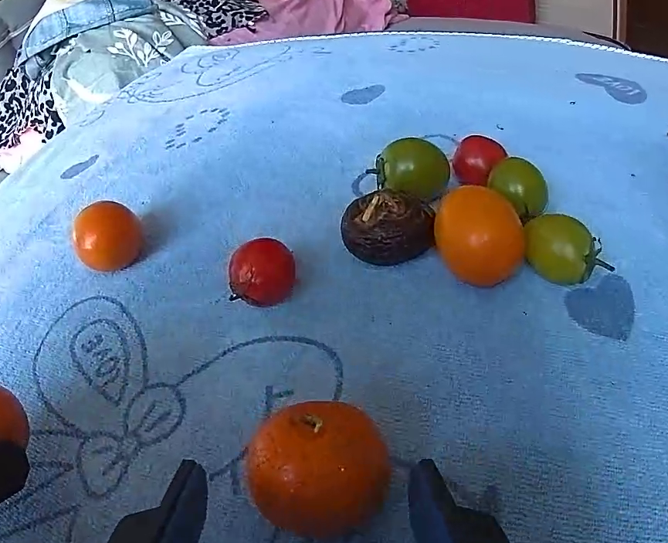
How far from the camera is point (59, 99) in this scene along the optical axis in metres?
0.927

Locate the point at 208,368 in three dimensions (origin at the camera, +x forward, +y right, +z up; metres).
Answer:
(0.175, -0.048, -0.036)

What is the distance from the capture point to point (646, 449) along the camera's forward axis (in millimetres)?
121

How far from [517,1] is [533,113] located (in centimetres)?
285.4

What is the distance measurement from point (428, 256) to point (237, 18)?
1.250m

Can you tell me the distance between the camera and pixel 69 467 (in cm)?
14.8

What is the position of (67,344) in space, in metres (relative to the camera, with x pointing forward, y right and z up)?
(0.195, -0.124, -0.030)

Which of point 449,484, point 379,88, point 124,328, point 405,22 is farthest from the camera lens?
point 405,22

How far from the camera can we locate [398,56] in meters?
0.420

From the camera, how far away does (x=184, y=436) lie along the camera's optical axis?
153 mm

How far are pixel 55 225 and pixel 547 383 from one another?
0.996 feet

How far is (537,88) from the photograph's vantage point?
332 millimetres

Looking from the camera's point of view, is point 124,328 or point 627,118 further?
point 627,118

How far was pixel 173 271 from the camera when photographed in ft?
0.730

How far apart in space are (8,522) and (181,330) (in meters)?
0.109

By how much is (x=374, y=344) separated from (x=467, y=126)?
18.5 cm

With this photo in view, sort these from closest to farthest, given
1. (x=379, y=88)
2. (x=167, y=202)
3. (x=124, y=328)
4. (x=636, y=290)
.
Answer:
(x=636, y=290) → (x=124, y=328) → (x=167, y=202) → (x=379, y=88)

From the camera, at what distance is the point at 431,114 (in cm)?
30.9

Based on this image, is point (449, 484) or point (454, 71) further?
point (454, 71)

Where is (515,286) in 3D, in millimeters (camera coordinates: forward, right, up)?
(182, 73, -4)

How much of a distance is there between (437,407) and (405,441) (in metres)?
0.016

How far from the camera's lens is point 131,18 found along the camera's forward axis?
3.246ft

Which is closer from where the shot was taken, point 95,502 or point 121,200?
point 95,502
